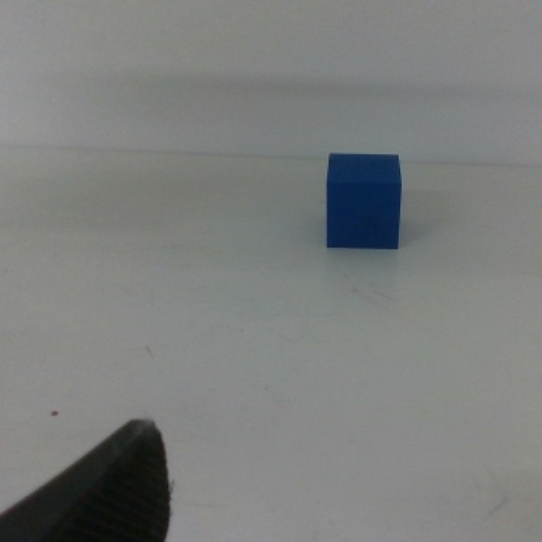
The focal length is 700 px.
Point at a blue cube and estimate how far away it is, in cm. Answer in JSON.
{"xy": [365, 201], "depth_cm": 47.3}
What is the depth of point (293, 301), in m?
0.437
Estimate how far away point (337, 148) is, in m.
0.642
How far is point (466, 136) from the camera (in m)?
0.627
